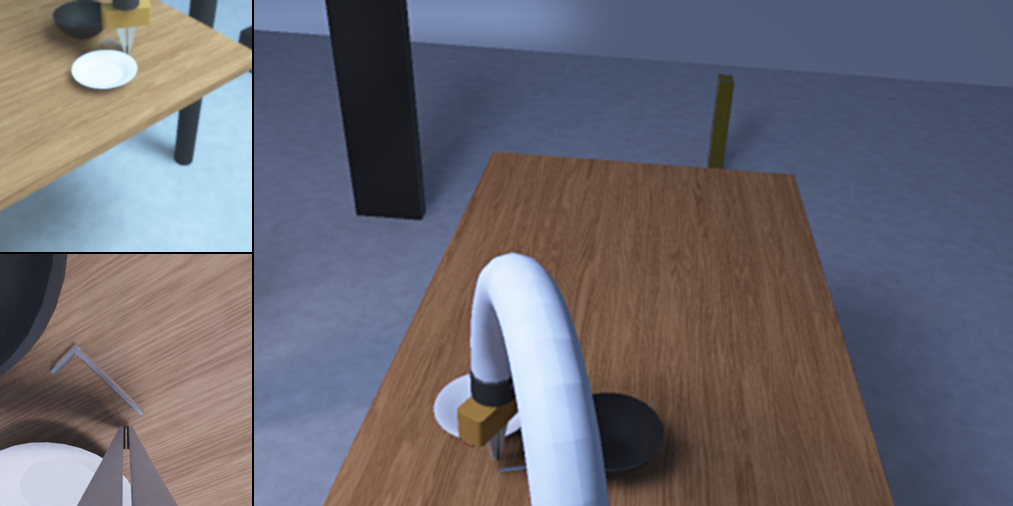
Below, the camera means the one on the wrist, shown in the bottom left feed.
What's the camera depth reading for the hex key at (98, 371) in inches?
4.6 inches
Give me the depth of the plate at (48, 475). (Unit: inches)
6.0 inches
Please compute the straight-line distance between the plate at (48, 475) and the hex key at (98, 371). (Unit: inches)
4.6 inches
